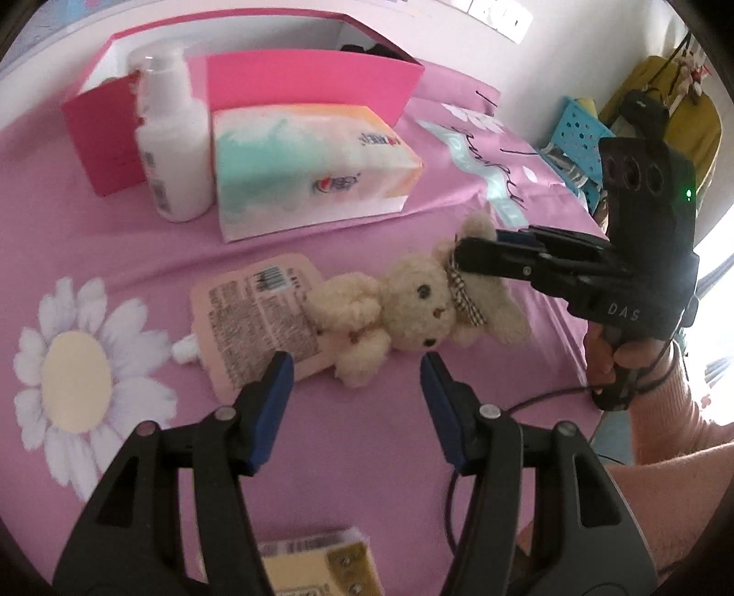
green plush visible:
Nope.
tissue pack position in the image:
(312, 170)
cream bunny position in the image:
(413, 307)
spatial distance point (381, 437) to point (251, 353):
78 mm.
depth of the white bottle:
114 mm.
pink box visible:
Yep.
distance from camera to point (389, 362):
152 mm.
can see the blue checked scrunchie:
Nope.
